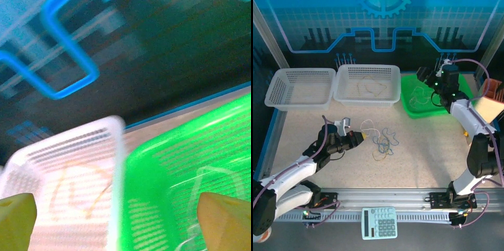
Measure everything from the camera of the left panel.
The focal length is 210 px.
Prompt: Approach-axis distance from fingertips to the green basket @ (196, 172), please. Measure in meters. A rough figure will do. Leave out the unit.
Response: 0.19

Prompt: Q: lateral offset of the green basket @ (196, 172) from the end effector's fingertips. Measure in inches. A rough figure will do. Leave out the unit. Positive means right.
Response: 5

